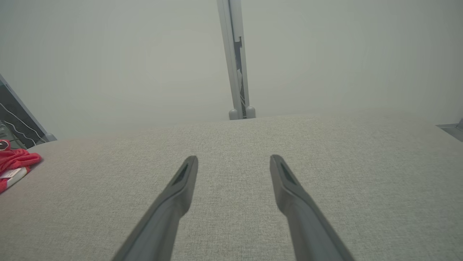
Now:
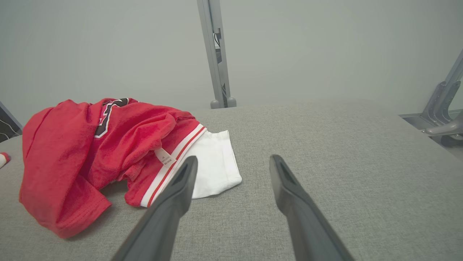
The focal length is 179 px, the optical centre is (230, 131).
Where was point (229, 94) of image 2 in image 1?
[248, 103]
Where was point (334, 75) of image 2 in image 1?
[362, 82]
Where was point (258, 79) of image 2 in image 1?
[279, 87]
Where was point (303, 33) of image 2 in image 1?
[328, 39]
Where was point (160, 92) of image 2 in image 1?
[178, 101]
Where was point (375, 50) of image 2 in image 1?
[408, 55]
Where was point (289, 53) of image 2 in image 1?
[313, 60]
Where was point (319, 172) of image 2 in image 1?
[364, 201]
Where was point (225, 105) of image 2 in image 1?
[244, 114]
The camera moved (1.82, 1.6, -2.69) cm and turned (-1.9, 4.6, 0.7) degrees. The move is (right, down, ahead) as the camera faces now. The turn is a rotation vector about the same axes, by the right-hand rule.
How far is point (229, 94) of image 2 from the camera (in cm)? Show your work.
In image 1: (248, 103)
Lens distortion: small
Corrected for the turn = (248, 103) rotated by (1.9, -4.6, -0.7) degrees = (233, 97)
Parallax in x = 233 - 229 = 4 px, too small to triangulate
Depth by eye ~ 78.8 cm
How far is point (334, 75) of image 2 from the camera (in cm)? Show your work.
In image 1: (362, 82)
Lens distortion: small
Corrected for the turn = (362, 82) rotated by (1.9, -4.6, -0.7) degrees = (342, 77)
Parallax in x = 342 - 334 = 8 px, too small to triangulate
Depth by eye ~ 73.5 cm
